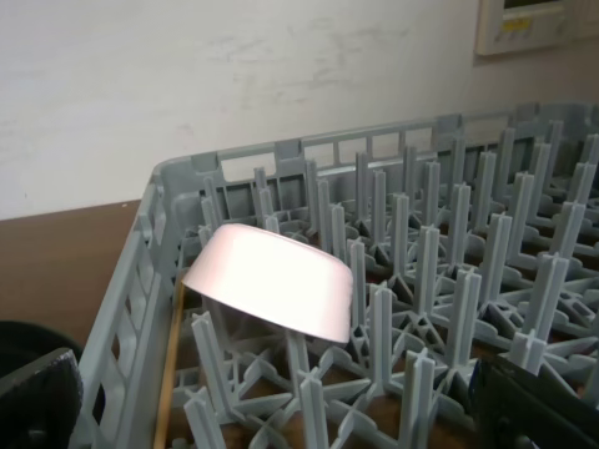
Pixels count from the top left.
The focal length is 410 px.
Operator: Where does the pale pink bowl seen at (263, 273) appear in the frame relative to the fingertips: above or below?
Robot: above
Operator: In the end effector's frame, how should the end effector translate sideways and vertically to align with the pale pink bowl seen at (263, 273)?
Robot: left 0.4 centimeters, down 5.4 centimeters
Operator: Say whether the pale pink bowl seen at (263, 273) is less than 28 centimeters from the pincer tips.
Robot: yes
